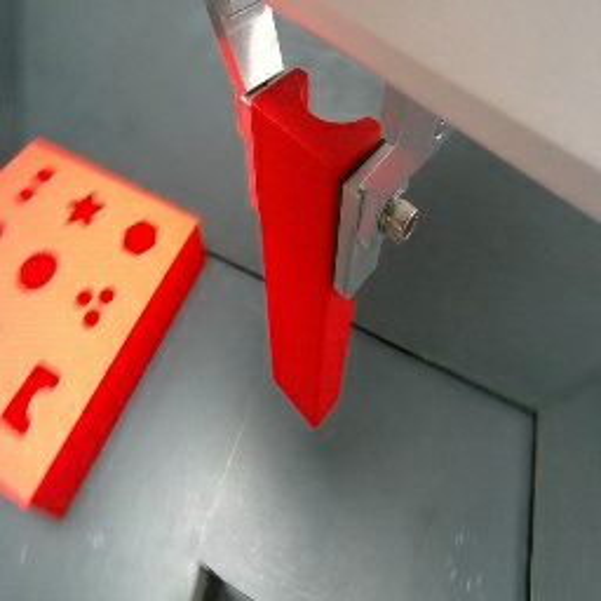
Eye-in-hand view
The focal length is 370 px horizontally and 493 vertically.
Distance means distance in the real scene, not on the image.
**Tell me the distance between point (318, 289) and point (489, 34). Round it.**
10 centimeters

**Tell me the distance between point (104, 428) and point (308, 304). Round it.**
25 centimeters

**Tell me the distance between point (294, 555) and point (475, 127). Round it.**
29 centimeters

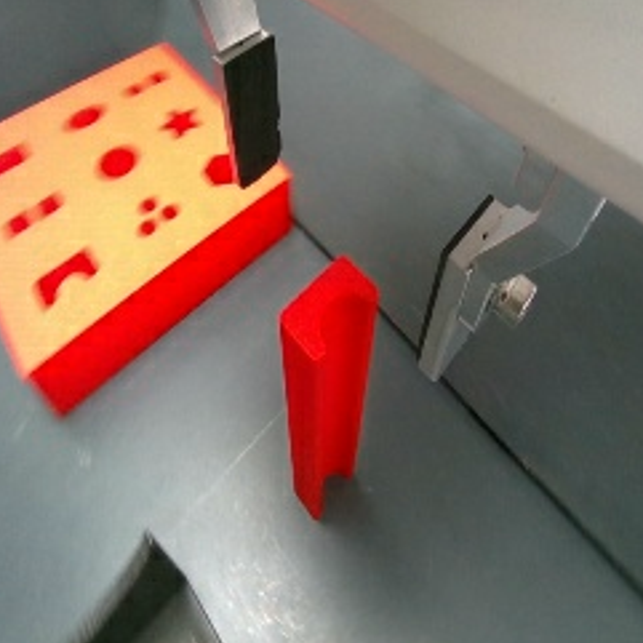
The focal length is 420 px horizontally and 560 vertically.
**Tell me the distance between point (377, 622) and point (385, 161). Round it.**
26 centimeters

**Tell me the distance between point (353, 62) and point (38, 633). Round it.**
39 centimeters

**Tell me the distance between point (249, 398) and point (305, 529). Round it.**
9 centimeters

